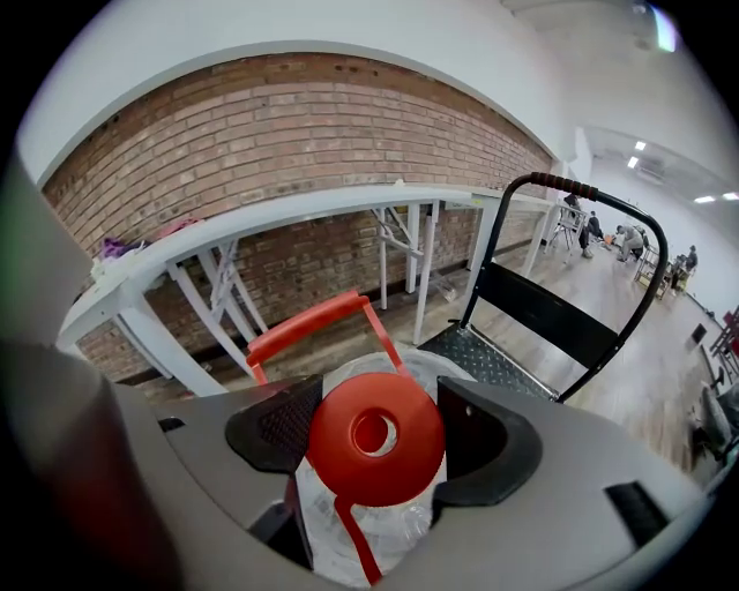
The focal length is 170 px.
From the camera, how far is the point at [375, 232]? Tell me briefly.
Looks like 1004 millimetres.
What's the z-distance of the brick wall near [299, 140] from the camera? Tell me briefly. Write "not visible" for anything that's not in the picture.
Somewhere near 587 millimetres.
